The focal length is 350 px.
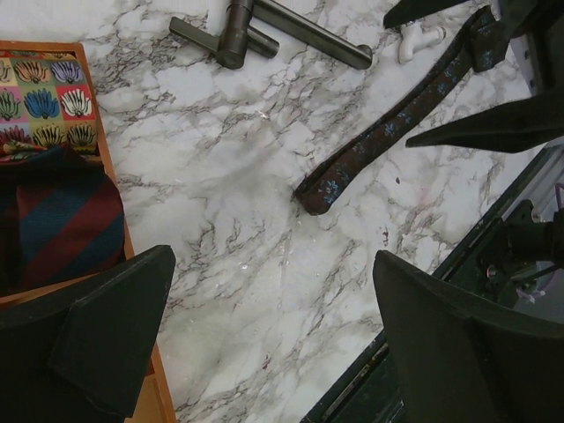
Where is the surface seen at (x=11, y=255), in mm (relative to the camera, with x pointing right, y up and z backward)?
(-188, -27, -235)

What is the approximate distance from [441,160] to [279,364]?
38.3 centimetres

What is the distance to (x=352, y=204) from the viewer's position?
0.431 metres

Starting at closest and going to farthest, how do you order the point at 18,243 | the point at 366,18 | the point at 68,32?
the point at 18,243
the point at 68,32
the point at 366,18

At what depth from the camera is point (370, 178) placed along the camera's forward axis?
0.451m

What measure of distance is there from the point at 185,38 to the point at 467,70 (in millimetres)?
483

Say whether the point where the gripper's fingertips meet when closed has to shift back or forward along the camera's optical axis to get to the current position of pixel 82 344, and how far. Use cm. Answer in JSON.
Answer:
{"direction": "back", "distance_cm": 6.5}

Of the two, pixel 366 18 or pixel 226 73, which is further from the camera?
pixel 366 18

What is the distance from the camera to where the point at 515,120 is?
201 millimetres

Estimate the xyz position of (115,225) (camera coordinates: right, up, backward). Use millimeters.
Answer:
(-114, -6, -232)

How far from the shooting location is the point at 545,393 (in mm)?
54

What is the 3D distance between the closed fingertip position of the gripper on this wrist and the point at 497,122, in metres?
0.165

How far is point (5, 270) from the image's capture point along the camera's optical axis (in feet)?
0.777

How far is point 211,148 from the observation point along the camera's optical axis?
1.151 ft

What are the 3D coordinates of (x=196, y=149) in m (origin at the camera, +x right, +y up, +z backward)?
(-0.087, 0.066, -0.343)

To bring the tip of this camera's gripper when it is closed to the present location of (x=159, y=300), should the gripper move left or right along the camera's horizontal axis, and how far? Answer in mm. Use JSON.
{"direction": "left", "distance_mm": 42}

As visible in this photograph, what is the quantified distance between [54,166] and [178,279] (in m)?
0.146

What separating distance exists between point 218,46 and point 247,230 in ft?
0.619

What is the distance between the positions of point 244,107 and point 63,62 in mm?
177

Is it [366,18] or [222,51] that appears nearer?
[222,51]

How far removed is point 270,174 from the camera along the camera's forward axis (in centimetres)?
38.0

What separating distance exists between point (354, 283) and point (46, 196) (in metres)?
0.325

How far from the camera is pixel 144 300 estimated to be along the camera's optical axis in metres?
0.120

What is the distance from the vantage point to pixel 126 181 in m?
0.308

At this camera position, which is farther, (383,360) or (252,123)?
(383,360)

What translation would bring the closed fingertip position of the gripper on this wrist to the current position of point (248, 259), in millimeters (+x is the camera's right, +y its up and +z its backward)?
(-30, -26, -207)

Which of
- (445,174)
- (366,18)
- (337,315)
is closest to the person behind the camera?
(337,315)
